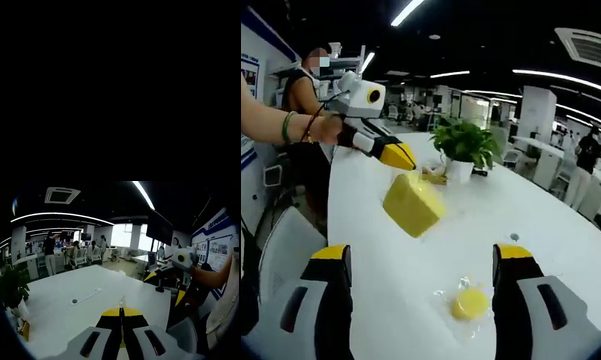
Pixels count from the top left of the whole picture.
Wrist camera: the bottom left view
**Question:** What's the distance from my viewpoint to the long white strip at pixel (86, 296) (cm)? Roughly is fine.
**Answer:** 54 centimetres from the camera.

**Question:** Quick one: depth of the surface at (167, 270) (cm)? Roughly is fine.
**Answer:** 24 centimetres, roughly.

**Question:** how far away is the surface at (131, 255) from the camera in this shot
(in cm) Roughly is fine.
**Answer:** About 527 centimetres.

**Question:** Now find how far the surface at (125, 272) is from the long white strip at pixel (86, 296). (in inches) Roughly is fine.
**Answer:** roughly 114 inches

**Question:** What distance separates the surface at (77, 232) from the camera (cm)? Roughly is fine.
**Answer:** The camera is 583 centimetres from the surface at (77, 232).

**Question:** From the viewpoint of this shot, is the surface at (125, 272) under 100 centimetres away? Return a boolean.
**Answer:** False

